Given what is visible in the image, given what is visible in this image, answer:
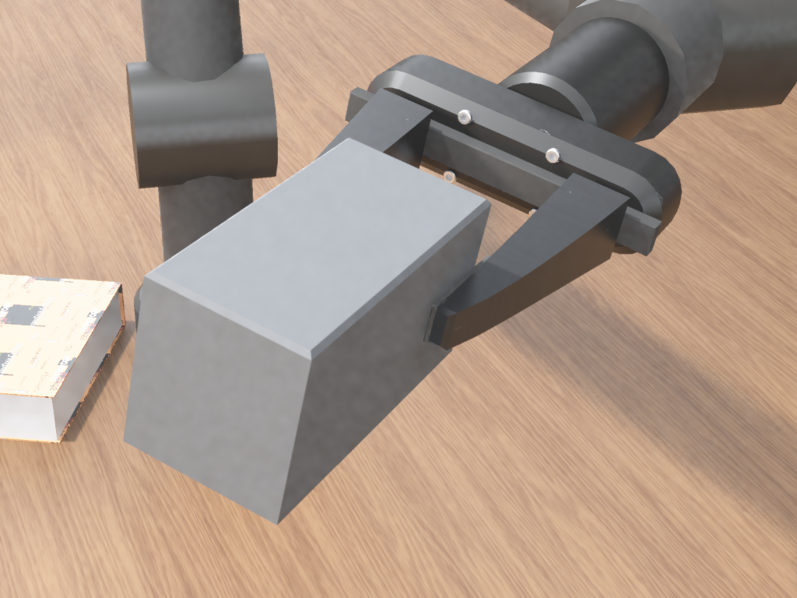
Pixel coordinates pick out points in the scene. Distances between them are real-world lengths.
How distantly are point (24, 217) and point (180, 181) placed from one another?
0.288 meters

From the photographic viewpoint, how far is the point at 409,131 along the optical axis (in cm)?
51.3

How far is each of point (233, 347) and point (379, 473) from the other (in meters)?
0.525

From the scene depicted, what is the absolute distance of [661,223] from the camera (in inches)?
19.92

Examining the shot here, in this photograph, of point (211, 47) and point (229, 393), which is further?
point (211, 47)

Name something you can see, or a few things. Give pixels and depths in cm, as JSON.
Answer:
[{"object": "block", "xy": [297, 325], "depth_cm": 37.9}]

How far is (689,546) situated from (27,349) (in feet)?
1.369

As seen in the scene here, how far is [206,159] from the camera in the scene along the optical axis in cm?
92.8

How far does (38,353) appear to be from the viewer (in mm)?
948

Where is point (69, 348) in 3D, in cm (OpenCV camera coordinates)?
(-20.4, 3.1, 95.3)

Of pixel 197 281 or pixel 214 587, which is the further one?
pixel 214 587

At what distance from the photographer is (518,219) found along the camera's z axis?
1.188 meters

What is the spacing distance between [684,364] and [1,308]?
1.460ft

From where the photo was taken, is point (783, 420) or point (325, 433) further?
point (783, 420)

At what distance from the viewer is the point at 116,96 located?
55.14 inches

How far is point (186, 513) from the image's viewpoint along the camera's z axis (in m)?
0.863

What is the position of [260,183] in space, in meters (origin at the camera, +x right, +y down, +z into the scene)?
(-0.111, -0.093, 1.242)

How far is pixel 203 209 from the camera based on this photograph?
0.953 metres
